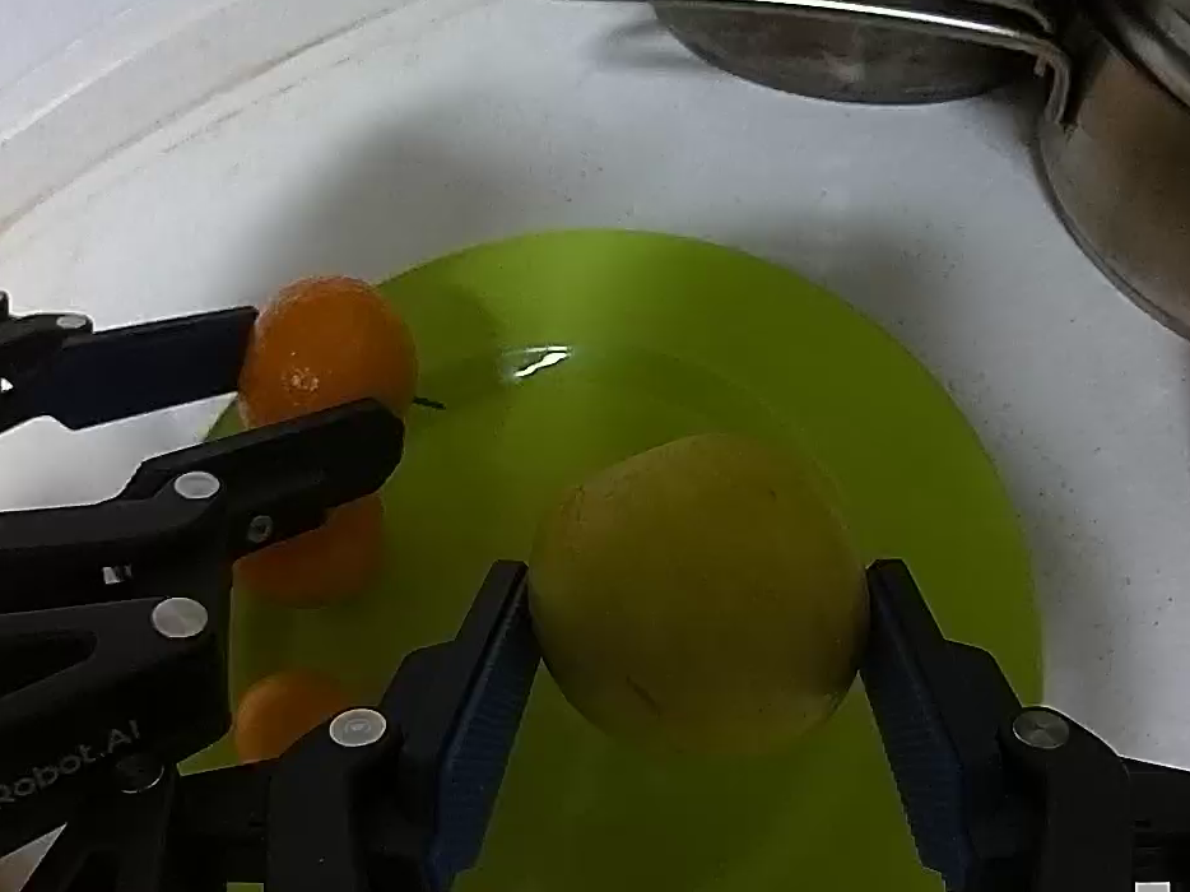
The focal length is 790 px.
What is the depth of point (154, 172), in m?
0.29
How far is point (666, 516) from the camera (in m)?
0.10
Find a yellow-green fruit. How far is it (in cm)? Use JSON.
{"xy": [697, 584], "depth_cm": 9.2}
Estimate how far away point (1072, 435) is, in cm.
19.8
